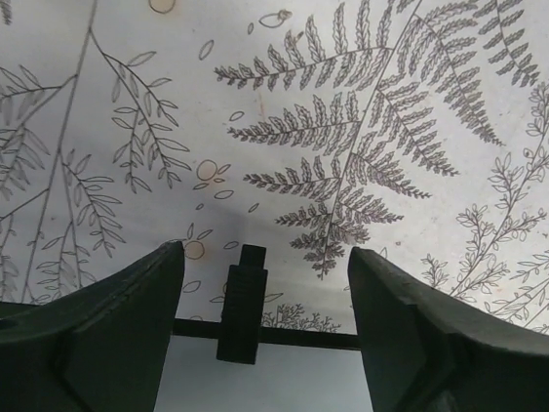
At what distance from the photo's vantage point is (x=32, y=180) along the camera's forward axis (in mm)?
146

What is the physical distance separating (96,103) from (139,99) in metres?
0.014

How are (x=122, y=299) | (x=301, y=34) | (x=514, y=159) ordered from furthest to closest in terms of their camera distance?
1. (x=514, y=159)
2. (x=301, y=34)
3. (x=122, y=299)

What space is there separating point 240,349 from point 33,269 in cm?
9.1

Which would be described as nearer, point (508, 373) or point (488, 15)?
point (508, 373)

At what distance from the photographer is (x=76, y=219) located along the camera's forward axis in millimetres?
154

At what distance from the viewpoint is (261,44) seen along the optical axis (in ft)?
0.426

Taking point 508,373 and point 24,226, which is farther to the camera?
point 24,226

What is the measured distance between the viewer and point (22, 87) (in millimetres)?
131

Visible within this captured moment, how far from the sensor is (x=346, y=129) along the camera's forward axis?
0.144 meters

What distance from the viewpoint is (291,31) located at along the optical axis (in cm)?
12.9

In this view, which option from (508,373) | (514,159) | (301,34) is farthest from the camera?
(514,159)

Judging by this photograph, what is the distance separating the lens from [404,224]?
0.163 meters

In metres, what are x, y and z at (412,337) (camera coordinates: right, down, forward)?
(0.028, 0.026, 0.084)

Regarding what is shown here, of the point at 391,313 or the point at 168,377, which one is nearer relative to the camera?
the point at 391,313

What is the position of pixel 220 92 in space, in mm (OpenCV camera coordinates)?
(-17, -37, 136)

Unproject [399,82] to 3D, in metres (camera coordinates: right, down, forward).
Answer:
(0.041, -0.040, 0.138)

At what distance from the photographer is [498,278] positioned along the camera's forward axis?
178 millimetres

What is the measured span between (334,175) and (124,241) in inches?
3.28

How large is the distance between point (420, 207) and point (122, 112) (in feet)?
0.369

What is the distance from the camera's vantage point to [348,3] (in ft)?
0.413
